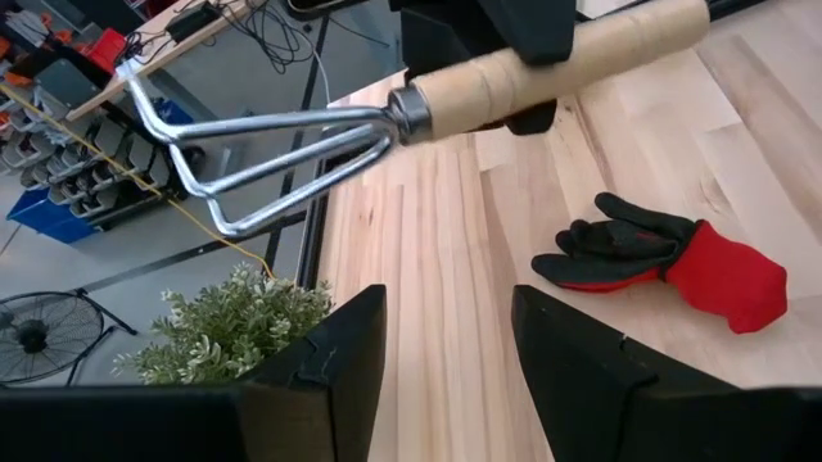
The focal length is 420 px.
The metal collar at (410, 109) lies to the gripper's left.
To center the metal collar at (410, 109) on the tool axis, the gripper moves 1.1 cm left and 4.9 cm up.
